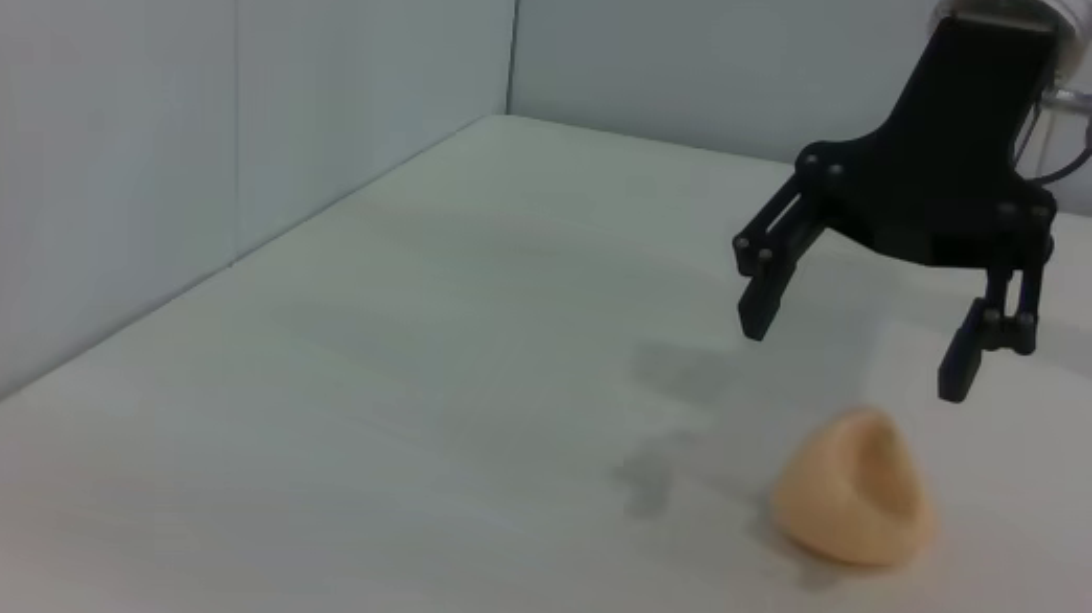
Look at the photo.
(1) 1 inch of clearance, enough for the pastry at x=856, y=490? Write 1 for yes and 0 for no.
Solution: 0
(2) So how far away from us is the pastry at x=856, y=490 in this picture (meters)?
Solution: About 0.468 meters from the camera.
